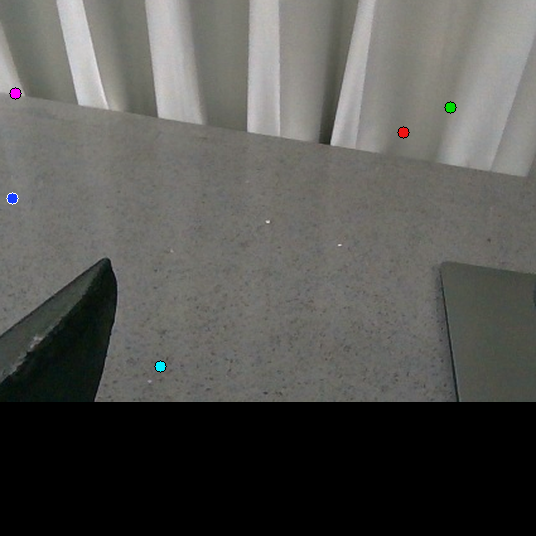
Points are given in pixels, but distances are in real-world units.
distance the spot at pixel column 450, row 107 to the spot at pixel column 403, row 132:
7.4 cm
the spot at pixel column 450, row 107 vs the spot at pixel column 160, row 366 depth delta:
26.9 cm
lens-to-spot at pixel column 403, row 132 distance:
72.1 cm
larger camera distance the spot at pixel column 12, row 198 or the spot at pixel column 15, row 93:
the spot at pixel column 15, row 93
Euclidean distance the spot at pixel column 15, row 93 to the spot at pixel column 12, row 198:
33.9 cm
